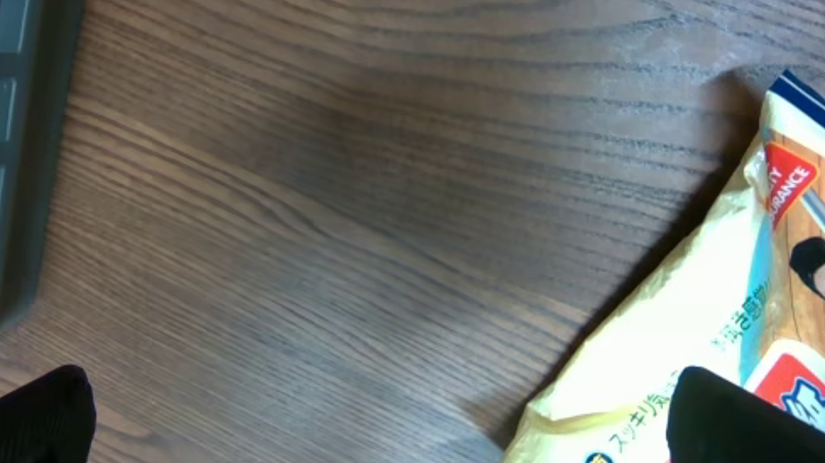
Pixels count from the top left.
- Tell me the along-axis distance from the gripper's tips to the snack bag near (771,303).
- Around 7.8 centimeters forward.
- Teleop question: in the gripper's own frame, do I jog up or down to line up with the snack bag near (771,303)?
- The gripper should go down.
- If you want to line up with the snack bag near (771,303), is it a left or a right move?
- Right, judging by the image.
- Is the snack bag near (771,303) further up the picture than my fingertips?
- Yes.
